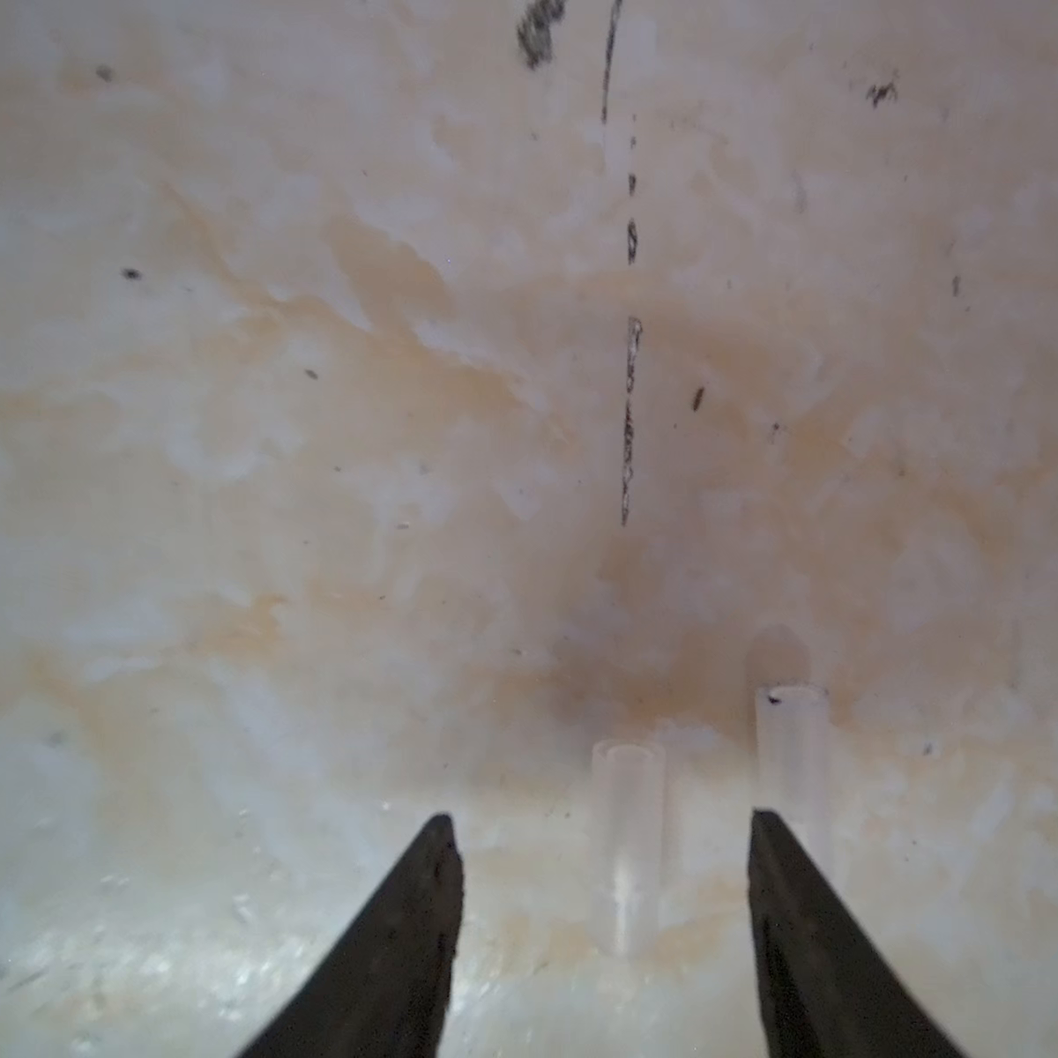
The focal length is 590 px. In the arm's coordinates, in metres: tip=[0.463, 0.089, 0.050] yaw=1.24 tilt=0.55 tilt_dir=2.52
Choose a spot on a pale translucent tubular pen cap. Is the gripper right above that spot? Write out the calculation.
Pale translucent tubular pen cap: pixel (625, 813)
Where the gripper would land: (580, 779)
Offset right in the image ≈ 0.011 m
Offset up in the image ≈ -0.007 m
Image right, in the arm's axes = (cos(yaw), sin(yaw)) = (cos(1.24), sin(1.24)) = (0.325, 0.946)
Image up, in the arm's axes = (-sin(yaw), cos(yaw)) = (-0.946, 0.325)
Move = offset right × image right + offset up × image up = 0.011 × (0.325, 0.946) + (-0.007) × (-0.946, 0.325) = (0.010, 0.008) m
Target = tip + move = (0.463, 0.089) + (0.010, 0.008) = (0.473, 0.097) m
Distance to move = √(0.010² + 0.008²) = 0.013 m
Lined up (within 0.02 m)? 0.013 < 0.02, so yes
